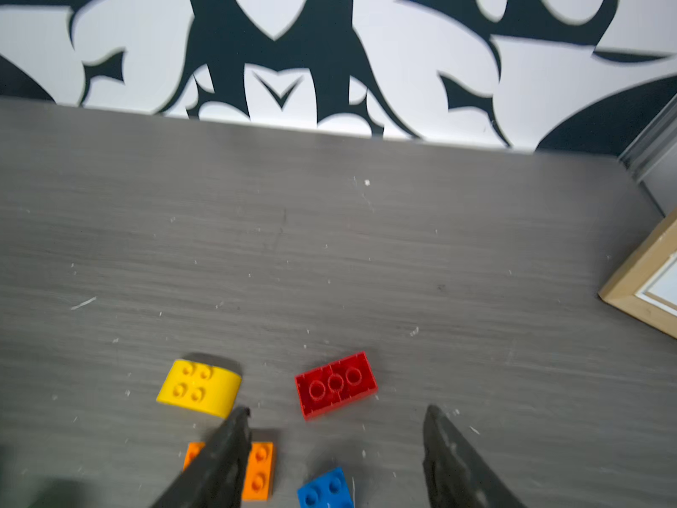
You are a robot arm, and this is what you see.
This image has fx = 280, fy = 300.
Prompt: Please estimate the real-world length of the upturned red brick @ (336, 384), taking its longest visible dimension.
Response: 62 mm

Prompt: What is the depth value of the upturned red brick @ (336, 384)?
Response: 231 mm

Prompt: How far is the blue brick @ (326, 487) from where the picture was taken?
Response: 188 mm

